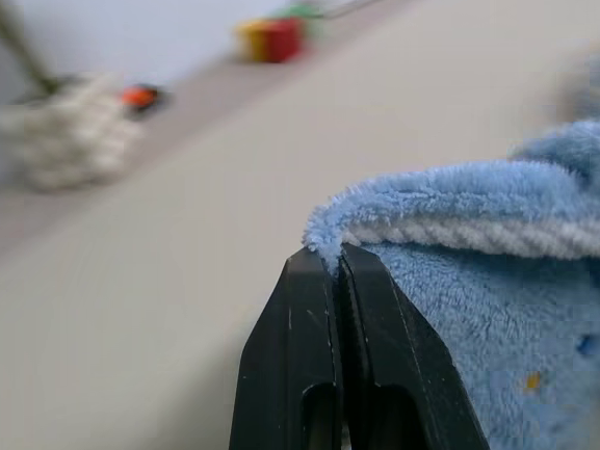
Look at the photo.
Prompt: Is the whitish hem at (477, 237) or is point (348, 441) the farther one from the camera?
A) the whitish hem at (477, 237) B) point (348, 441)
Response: A

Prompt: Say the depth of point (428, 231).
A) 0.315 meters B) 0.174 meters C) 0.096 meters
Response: C

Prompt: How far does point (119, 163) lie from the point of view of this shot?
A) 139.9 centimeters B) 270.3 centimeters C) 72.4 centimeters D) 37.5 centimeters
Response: D

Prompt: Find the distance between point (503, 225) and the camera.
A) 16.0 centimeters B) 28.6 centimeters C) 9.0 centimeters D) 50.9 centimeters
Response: C

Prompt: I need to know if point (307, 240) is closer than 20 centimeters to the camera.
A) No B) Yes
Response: B

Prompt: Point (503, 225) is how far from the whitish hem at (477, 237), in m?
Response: 0.006 meters

